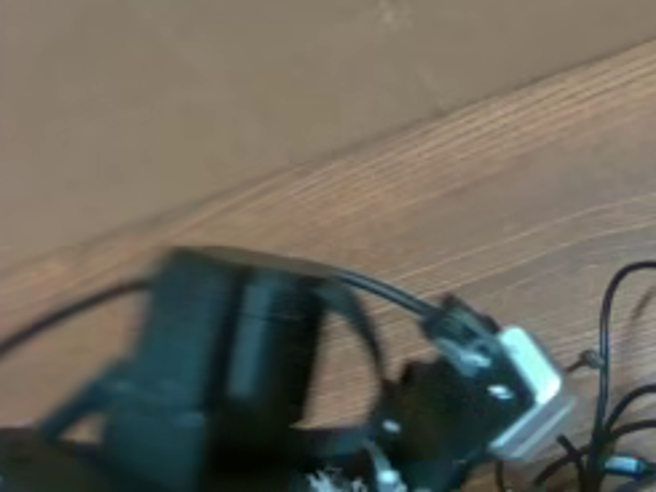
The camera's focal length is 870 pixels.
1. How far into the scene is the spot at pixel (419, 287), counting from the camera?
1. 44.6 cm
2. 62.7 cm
2
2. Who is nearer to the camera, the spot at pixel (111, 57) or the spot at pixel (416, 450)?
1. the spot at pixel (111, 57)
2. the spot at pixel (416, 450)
2
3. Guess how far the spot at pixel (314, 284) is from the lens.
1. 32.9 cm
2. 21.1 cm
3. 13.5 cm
1
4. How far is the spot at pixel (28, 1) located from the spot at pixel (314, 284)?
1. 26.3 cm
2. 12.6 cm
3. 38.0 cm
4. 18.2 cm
3
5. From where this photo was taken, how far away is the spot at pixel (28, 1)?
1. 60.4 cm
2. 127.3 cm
1
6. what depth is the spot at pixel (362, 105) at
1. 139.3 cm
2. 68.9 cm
2
